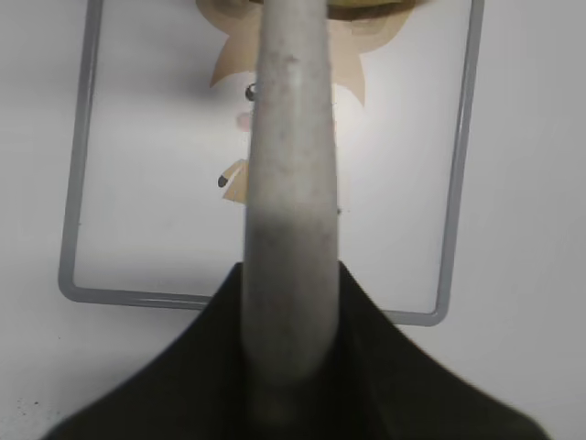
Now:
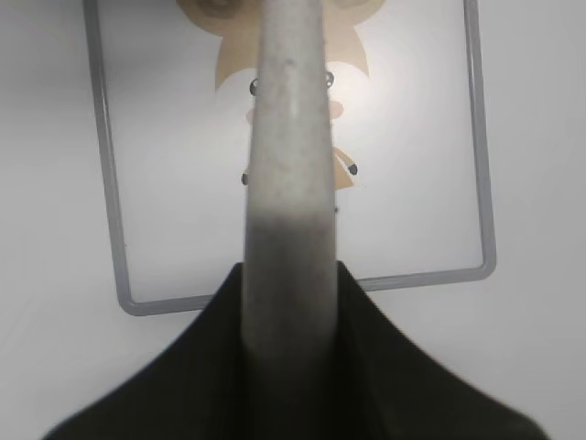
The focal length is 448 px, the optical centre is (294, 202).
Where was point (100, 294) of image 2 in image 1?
[39, 271]
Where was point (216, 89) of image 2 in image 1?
[211, 86]
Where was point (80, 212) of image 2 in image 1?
[37, 180]
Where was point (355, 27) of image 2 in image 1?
[360, 56]
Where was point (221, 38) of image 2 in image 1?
[227, 37]
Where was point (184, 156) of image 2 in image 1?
[163, 145]
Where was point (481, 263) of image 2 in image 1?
[432, 310]
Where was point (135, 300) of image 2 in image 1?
[76, 284]
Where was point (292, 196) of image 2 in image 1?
moved
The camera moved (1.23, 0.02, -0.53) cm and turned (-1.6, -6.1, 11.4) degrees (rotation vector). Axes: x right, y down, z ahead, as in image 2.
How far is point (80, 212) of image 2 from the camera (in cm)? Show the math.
Match in image 1: (37, 180)
Lens distortion: small
Corrected for the turn = (37, 180) rotated by (1.6, 6.1, -11.4) degrees = (96, 213)
Parallax in x = 96 - 80 = 16 px
Pixels from centre = 96 - 294 = -198 px
Depth = (focal length × move right - pixels from centre × move ahead) / parallax = (448 × 1.23 - (-198) × (-0.53)) / 16 = (551.04 - 104.94) / 16 = 446.1 / 16 = 27.9 cm
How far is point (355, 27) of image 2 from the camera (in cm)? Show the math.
Match in image 1: (360, 56)
Lens distortion: small
Corrected for the turn = (360, 56) rotated by (1.6, 6.1, -11.4) degrees = (378, 24)
Parallax in x = 378 - 355 = 23 px
Pixels from centre = 378 - 294 = 84 px
Depth = (focal length × move right - pixels from centre × move ahead) / parallax = (448 × 1.23 - 84 × (-0.53)) / 23 = (551.04 - (-44.52)) / 23 = 595.56 / 23 = 25.9 cm
